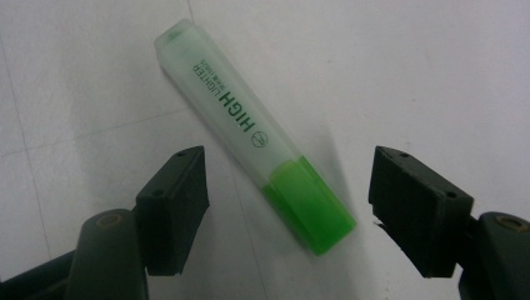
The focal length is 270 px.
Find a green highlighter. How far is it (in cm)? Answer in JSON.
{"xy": [195, 65], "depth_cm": 11.6}
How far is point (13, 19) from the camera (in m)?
0.130
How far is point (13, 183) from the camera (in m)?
0.128
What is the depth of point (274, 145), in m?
0.116
